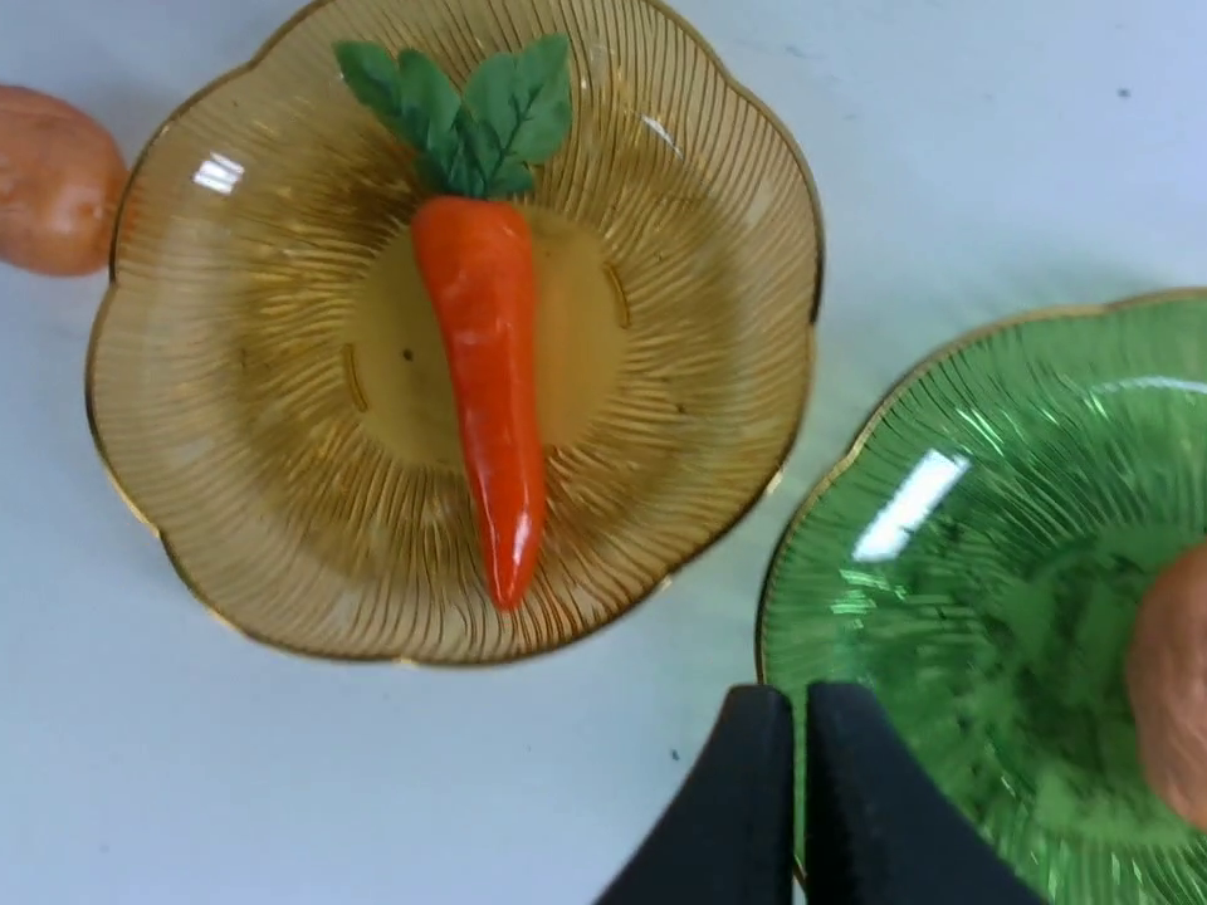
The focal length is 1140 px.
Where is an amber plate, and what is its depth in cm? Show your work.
Position in the image: (265, 375)
Opposite edges: (93, 332), (812, 332)
Apparent span = 812 − 93 = 719 px
Real span ≈ 23.2 cm
Depth = focal length × real span ÷ apparent span = 1140 × 23.2 ÷ 719 = 36.8 cm
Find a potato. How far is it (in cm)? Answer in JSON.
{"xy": [25, 161], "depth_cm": 37.1}
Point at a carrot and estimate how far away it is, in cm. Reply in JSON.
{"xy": [484, 133], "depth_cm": 35.5}
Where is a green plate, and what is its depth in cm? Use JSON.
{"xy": [1132, 425], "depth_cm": 34.2}
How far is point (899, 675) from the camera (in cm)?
35.0
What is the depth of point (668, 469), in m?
0.378
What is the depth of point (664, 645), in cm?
37.8
